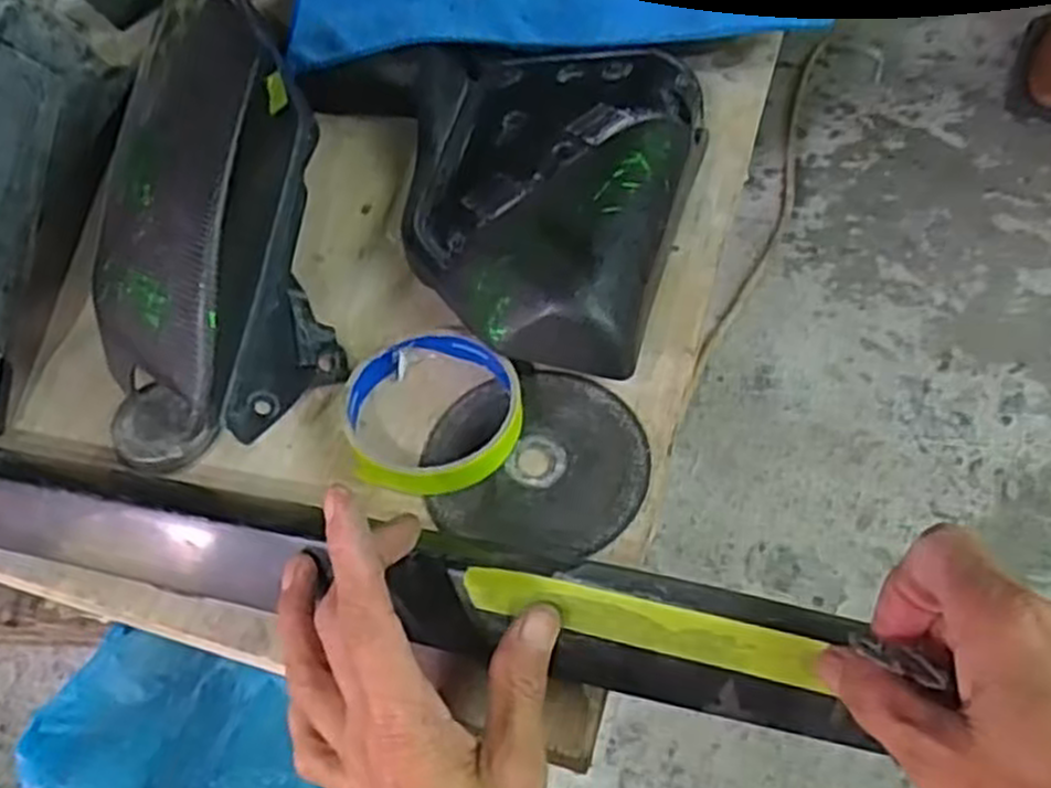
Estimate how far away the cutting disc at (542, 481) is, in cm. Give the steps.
Endpoints: (420, 464), (650, 464)
Actual span ≈ 10.7 cm
Span in pixels = 650 − 420 = 230 px
Focal length ≈ 870 px
Depth = focal length × actual span ÷ span in pixels = 870 × 10.7 ÷ 230 = 40.5 cm
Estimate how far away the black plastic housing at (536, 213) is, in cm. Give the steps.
Endpoints: (598, 51), (598, 377)
Actual span ≈ 18.1 cm
Span in pixels = 377 − 51 = 326 px
Depth = focal length × actual span ÷ span in pixels = 870 × 18.1 ÷ 326 = 48.3 cm
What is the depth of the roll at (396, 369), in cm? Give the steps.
Endpoints: (344, 413), (523, 413)
Actual span ≈ 8.4 cm
Span in pixels = 523 − 344 = 179 px
Depth = focal length × actual span ÷ span in pixels = 870 × 8.4 ÷ 179 = 40.8 cm
